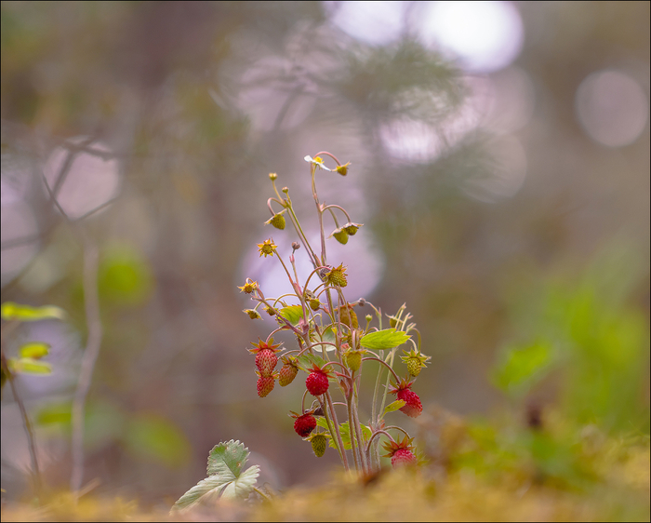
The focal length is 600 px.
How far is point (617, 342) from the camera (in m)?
0.228
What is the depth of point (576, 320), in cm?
24.5
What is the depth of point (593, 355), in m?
0.233
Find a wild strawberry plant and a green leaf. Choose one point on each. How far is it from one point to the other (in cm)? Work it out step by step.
Wild strawberry plant: at (325, 355), depth ≈ 26.3 cm
Green leaf: at (223, 476), depth ≈ 24.3 cm
Gap in the image plane ≈ 6.1 cm
Depth gap = 26.3 - 24.3 = 2.0 cm
Straight-line distance = √(gap in the image plane² + depth gap²) = √(6.1² + 2.0²) = 6.4 cm
